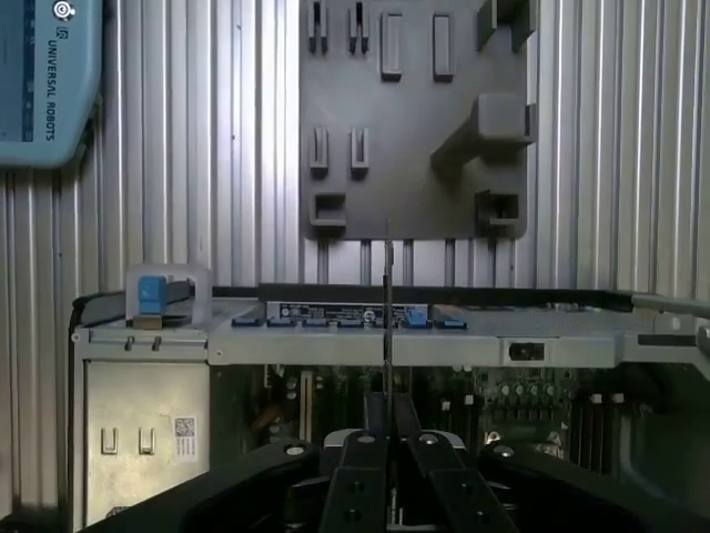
The point at (247,396) is at a depth of 0.344 metres.
The distance between the lens and the point at (282,258) is 0.397 metres.
Compared with the point at (440,445), the point at (570,274) is farther from the lens by 0.306 metres.
The distance between the lens and the point at (104,142) is 0.387 metres.
The point at (273,215) appears at a camera distance of 0.395 metres.
The camera sees the point at (663,24) at a depth of 0.412 metres.
